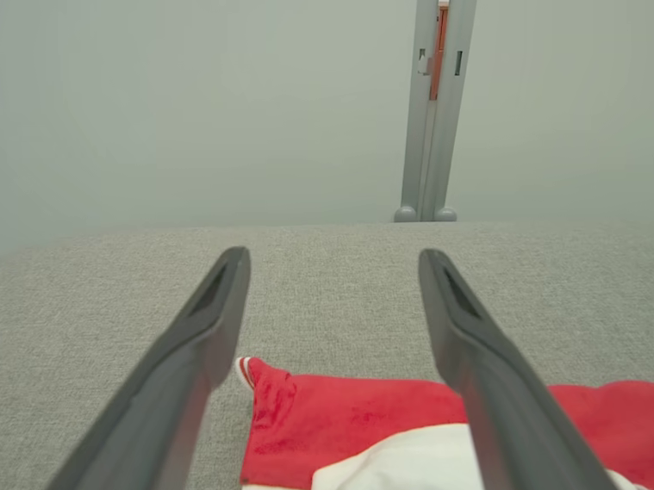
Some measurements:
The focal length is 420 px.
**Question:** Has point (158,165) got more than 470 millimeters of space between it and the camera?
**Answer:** Yep.

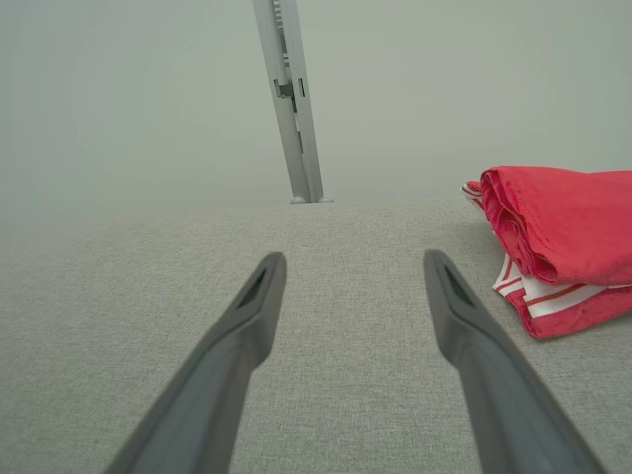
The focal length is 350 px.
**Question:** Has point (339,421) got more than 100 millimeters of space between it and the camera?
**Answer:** Yep.

